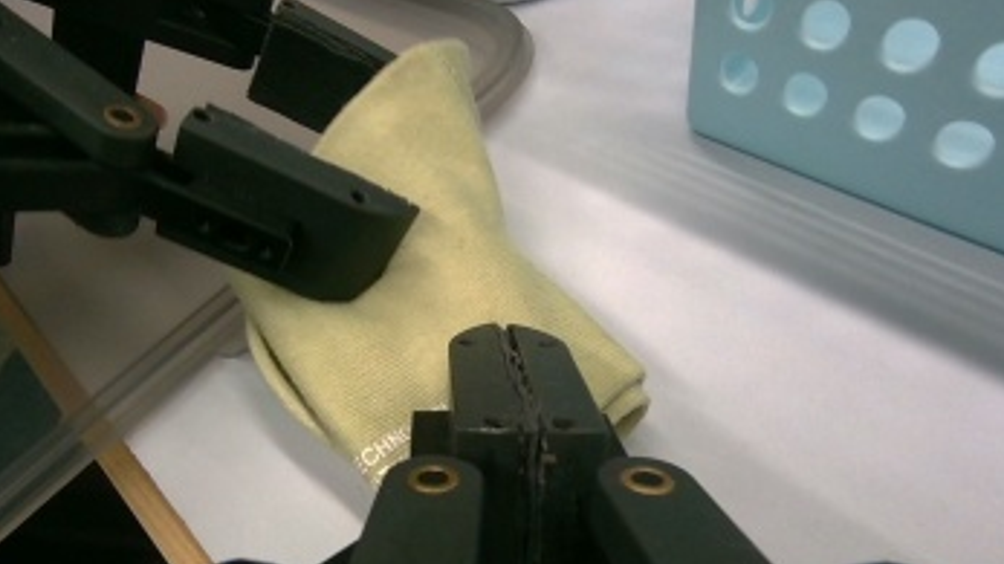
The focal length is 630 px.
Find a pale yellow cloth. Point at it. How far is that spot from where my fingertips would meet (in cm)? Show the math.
Where the fingertips would meet: pixel (499, 374), depth ≈ 11.2 cm
Pale yellow cloth: pixel (351, 357), depth ≈ 10.2 cm
Ahead = object depth − fingertip depth = 10.2 − 11.2 = -1.0 cm
Right of the fingertips ≈ -2.5 cm
Down from the fingertips ≈ -0.3 cm
Straight-line distance = √(ahead² + right² + down²) = √((-1.0)² + (-2.5)² + (-0.3)²) = 2.7 cm
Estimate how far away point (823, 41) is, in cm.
12.0
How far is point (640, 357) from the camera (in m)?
0.128
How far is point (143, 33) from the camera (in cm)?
13.8
